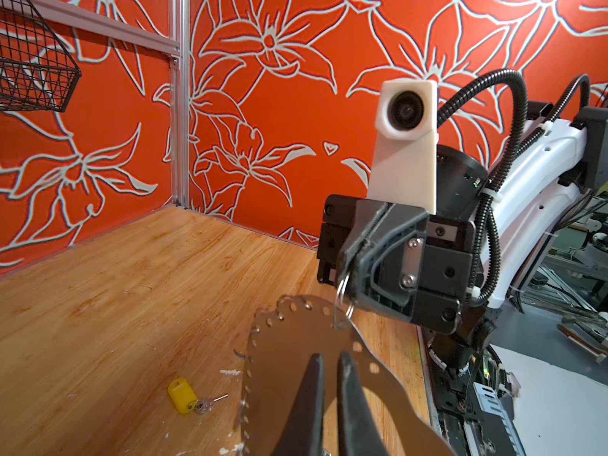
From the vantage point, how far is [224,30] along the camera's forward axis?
65.5 centimetres

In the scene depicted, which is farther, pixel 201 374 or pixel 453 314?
pixel 201 374

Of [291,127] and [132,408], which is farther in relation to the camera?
[291,127]

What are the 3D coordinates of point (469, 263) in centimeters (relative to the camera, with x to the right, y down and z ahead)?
(10.0, 2.0, 14.5)

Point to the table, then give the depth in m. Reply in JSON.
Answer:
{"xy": [96, 295], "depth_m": 0.472}

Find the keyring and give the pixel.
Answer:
[345,293]

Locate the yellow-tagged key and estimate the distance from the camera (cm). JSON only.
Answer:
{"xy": [183, 392], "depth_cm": 35.2}

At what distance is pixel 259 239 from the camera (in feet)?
2.338

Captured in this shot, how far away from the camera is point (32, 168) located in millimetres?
500

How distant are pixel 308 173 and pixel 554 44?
610 millimetres

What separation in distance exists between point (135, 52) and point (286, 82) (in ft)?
1.111

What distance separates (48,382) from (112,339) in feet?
0.226

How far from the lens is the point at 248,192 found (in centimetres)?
80.4

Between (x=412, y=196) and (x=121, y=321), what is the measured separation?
0.470m

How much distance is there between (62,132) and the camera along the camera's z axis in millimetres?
525

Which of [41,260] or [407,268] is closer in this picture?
[407,268]

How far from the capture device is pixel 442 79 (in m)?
0.555

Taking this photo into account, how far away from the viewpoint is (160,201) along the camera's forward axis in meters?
0.798

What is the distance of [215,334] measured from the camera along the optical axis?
17.21 inches

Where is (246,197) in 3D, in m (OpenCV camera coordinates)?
(-0.172, -0.091, 0.813)
